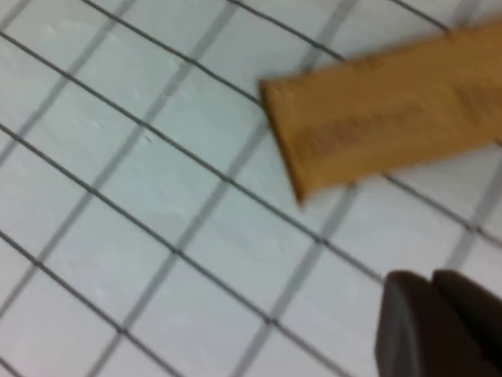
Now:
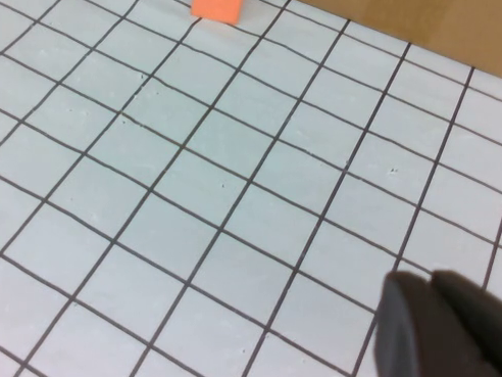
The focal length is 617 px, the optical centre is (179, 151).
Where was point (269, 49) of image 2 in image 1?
[369, 6]
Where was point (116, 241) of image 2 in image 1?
[126, 331]
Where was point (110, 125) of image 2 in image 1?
[131, 144]
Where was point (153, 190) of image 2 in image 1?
[182, 252]
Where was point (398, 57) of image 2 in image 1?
out of view
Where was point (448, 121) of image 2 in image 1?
out of view
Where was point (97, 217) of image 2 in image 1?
[103, 288]
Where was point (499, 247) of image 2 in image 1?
out of view
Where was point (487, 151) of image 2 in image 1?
out of view
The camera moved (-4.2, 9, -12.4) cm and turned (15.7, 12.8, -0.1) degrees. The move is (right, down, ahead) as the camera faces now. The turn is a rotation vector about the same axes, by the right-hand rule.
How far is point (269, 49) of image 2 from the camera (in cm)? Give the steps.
Same point in image 1: (369, 6)
Lens distortion: small
Corrected for the turn = (369, 6) rotated by (-15.7, -12.8, 0.1) degrees = (222, 181)
Disparity in y = 181 - 49 = 132 px
Pixels from centre = 181 - 151 = 30 px
Depth = (focal length * move down - pixels from centre * move ahead) / disparity = (617 * 9 - 30 * (-12.4)) / 132 = (5553 - (-372)) / 132 = 5925 / 132 = 44.9 cm
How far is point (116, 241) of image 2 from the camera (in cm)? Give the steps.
Same point in image 1: (126, 331)
Lens distortion: small
Corrected for the turn = (126, 331) rotated by (-15.7, -12.8, 0.1) degrees = (-37, 552)
Disparity in y = 552 - 241 = 311 px
Pixels from centre = 552 - 151 = 401 px
Depth = (focal length * move down - pixels from centre * move ahead) / disparity = (617 * 9 - 401 * (-12.4)) / 311 = (5553 - (-4972.4)) / 311 = 10525.4 / 311 = 33.8 cm
